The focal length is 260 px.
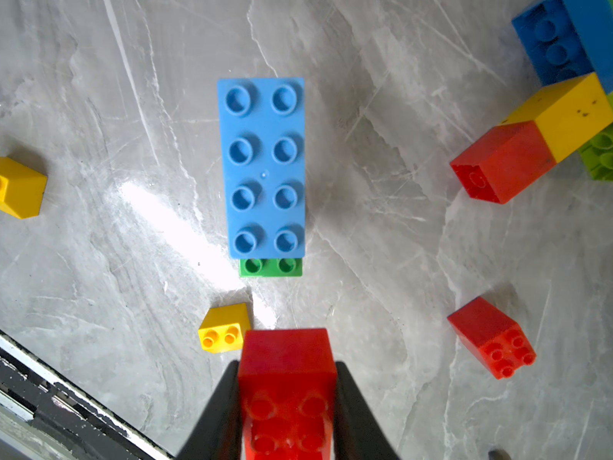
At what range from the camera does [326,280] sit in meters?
0.21

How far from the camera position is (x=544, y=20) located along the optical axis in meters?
0.17

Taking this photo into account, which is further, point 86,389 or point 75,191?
point 86,389

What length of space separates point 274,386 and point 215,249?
14.0 cm

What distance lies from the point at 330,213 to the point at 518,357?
16.1 centimetres

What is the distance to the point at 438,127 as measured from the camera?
0.19 m

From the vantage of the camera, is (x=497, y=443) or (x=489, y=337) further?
(x=497, y=443)

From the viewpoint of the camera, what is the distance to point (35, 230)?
18.7 cm

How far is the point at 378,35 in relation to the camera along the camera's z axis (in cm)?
17.7

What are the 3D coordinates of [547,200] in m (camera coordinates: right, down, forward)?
(0.184, -0.021, 0.213)

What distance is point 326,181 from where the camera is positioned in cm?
19.6

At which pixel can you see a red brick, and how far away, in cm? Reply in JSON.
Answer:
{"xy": [287, 398], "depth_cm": 8.2}

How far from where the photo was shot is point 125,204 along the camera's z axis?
18.8 cm

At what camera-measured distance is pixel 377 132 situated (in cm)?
19.1

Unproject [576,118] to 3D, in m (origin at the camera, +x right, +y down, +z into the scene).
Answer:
(0.162, -0.063, 0.168)

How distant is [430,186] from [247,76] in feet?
0.50

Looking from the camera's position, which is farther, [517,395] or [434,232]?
[517,395]

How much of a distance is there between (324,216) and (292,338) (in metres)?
0.12
